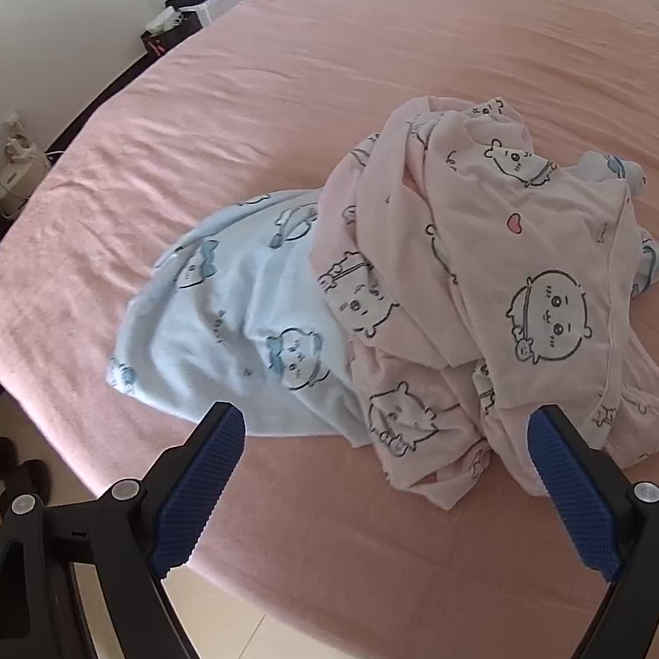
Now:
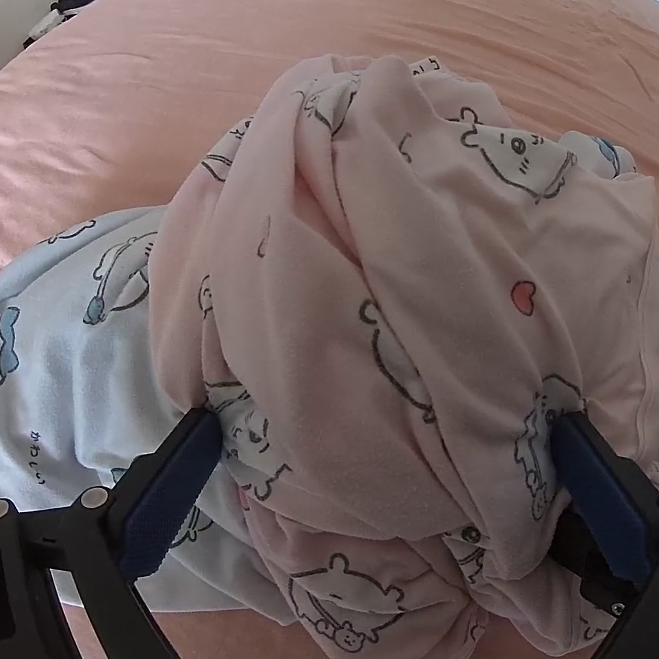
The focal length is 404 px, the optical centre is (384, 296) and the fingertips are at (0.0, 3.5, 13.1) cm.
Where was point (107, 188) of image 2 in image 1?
[267, 175]
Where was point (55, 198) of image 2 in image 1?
[224, 178]
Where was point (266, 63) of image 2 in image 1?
[386, 90]
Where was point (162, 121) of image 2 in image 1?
[308, 130]
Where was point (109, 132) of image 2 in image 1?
[264, 134]
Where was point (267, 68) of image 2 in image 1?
[387, 94]
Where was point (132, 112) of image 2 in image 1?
[281, 121]
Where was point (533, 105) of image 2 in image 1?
[584, 127]
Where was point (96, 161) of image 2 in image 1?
[257, 155]
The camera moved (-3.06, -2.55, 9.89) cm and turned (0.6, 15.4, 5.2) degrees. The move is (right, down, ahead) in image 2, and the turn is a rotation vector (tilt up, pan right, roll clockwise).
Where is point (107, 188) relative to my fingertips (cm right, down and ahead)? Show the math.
In image 1: (267, 175)
Lens distortion: too large to triangulate
Estimated depth ≈ 18.2 cm
Right of the camera ≈ -15.6 cm
Down from the camera ≈ -6.0 cm
Offset = (right, down, depth) − fingertips = (-15.6, -6.0, 18.2) − (0.0, 3.5, 13.1) = (-15.6, -9.5, 5.1) cm
Would the fingertips close on that exact spot? no
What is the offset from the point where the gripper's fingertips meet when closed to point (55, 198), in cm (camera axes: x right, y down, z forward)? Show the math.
In image 1: (224, 178)
Lens distortion: too large to triangulate
Estimated depth ≈ 17.5 cm
Right of the camera ≈ -19.6 cm
Down from the camera ≈ -5.8 cm
Offset = (right, down, depth) − fingertips = (-19.6, -5.8, 17.5) − (0.0, 3.5, 13.1) = (-19.6, -9.3, 4.4) cm
Would the fingertips close on that exact spot? no
